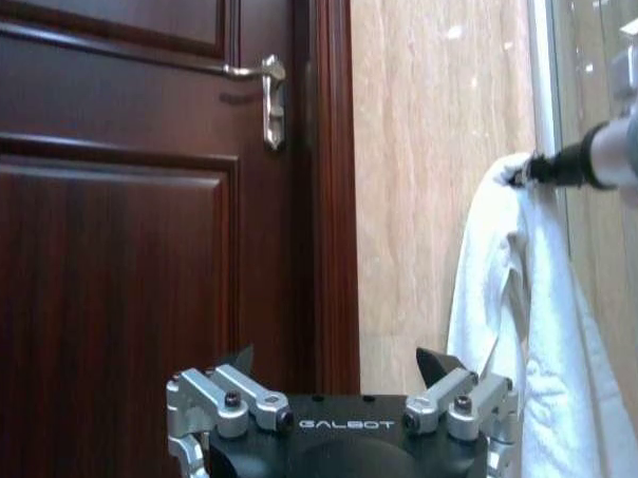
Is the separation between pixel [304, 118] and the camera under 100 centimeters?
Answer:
Yes
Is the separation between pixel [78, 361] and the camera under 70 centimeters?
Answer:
Yes
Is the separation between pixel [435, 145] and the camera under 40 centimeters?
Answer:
No
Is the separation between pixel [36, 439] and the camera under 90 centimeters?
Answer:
Yes
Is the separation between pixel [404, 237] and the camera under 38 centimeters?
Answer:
No
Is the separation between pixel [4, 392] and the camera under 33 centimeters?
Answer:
No
